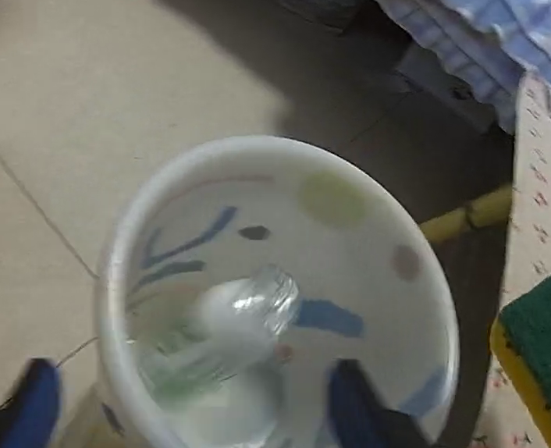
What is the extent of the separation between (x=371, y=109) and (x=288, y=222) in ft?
1.932

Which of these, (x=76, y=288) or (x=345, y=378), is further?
(x=76, y=288)

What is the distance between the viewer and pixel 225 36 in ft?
2.605

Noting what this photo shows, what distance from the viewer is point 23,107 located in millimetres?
570

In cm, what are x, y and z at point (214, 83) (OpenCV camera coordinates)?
(-9.0, -21.9, 72.0)

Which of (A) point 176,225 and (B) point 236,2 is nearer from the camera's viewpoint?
(A) point 176,225

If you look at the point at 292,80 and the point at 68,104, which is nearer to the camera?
the point at 68,104

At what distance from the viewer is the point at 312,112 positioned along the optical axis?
766 millimetres

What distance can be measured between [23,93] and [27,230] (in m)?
0.224

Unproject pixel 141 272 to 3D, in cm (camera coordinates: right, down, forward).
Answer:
(-8.7, 3.2, 30.3)

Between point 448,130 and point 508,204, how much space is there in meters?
0.460

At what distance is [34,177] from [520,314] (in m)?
0.533

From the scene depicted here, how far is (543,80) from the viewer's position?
439 millimetres

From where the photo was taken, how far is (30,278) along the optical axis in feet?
1.518

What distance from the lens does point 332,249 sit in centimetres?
30.3

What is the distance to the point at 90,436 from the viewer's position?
29.9 cm

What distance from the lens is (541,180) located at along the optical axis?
13.71 inches

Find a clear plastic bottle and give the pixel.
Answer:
[251, 318]
